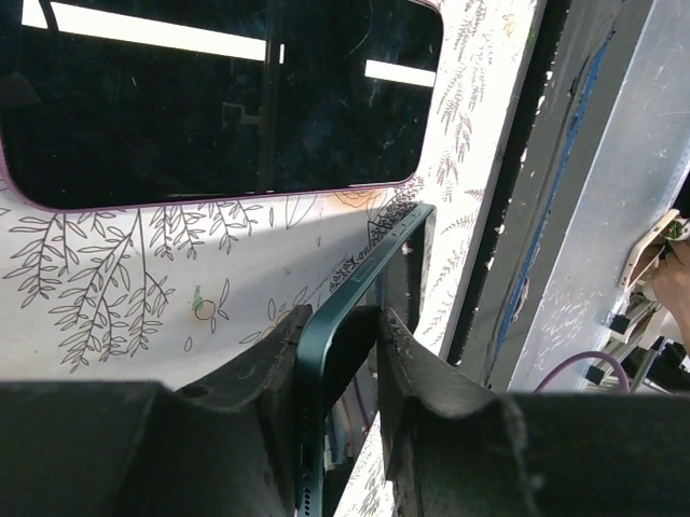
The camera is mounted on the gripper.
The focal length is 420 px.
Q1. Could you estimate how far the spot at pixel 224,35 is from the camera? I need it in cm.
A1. I'd estimate 11.5 cm.

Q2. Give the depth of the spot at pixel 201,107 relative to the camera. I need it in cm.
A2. 11.8 cm from the camera.

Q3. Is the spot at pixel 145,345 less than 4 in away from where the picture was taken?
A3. no

